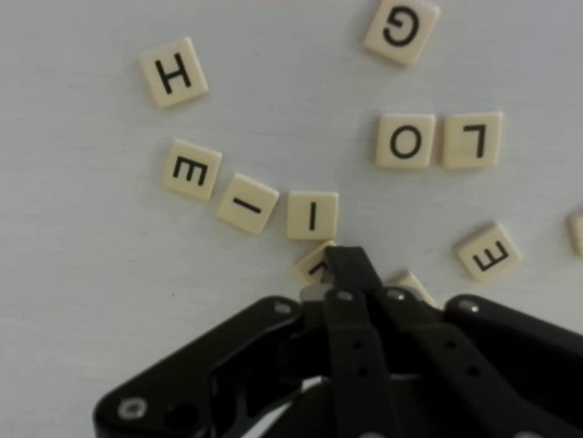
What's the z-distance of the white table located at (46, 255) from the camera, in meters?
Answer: Approx. 0.175 meters
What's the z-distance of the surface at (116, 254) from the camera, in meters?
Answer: Approx. 0.175 meters
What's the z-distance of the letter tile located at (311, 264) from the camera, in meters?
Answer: Approx. 0.175 meters
